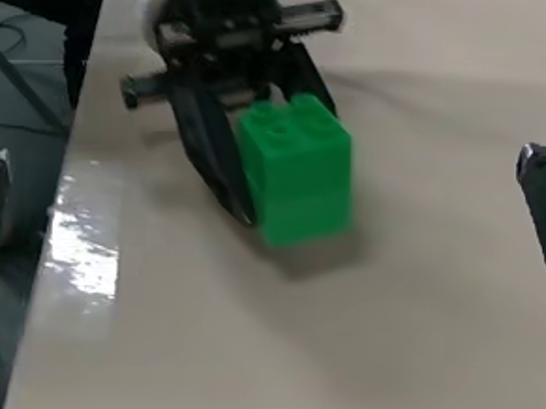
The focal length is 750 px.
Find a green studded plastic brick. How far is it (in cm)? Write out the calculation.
Position in the image: (293, 143)
Endpoints: (286, 106), (318, 235)
Span in the image = √((318 − 286)² + (235 − 106)²) = 133 px
Physical span ≈ 4.8 cm
Depth = focal length × physical span / span in the image = 750 × 4.8 / 133 = 27.1 cm
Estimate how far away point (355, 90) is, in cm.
36.1
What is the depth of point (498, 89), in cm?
35.6
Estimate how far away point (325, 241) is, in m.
0.286
